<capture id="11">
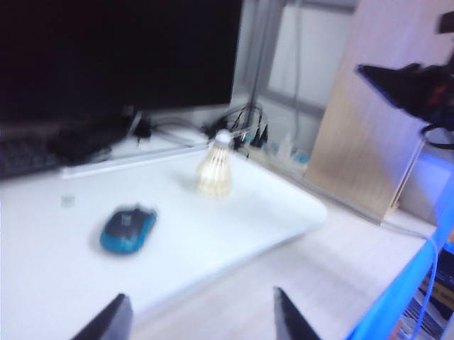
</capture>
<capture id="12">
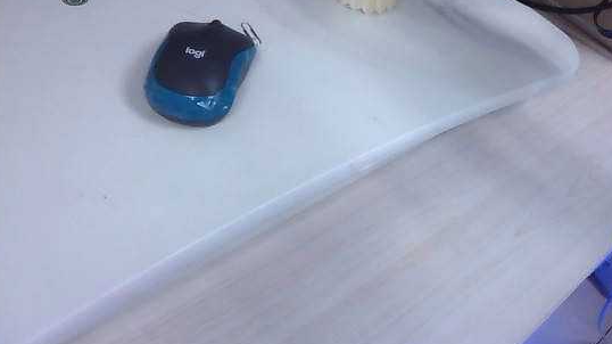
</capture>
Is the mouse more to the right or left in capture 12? left
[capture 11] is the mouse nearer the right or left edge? left
